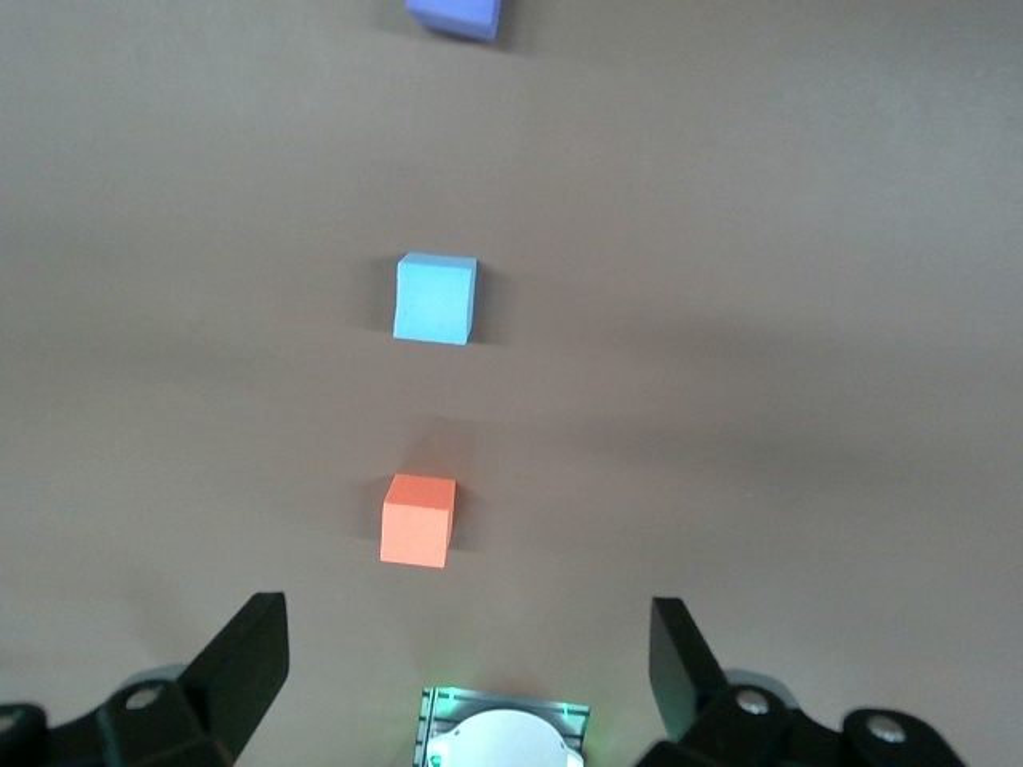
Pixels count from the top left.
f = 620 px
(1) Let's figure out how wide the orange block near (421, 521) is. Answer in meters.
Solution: I'd say 0.066 meters.
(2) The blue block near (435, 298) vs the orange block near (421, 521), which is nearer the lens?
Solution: The blue block, I think.
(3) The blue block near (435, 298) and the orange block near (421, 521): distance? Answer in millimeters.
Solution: Close to 210 millimeters.
